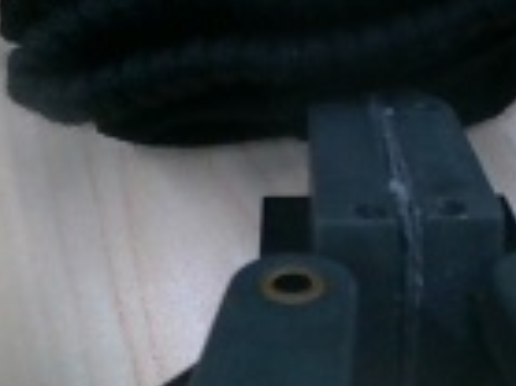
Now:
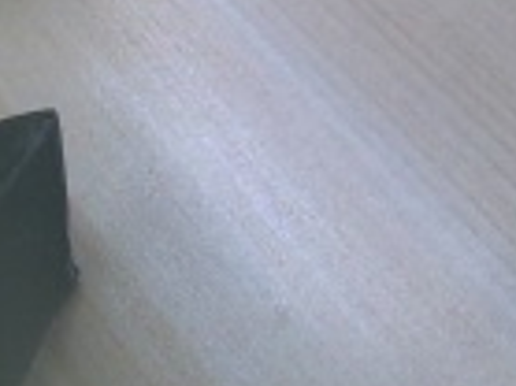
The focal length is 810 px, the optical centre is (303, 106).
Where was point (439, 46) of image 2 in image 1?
out of view
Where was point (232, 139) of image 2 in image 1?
out of view
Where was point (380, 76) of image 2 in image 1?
out of view
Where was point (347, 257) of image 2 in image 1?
out of view
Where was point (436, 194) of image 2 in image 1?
out of view
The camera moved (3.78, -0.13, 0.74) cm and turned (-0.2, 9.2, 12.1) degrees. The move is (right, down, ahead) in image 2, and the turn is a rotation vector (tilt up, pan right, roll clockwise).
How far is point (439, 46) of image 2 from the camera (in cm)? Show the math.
In image 1: out of view, so can't triangulate
Depth by eye ≈ 11.7 cm
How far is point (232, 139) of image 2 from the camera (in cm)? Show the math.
In image 1: out of view, so can't triangulate
Depth by eye ≈ 11.0 cm
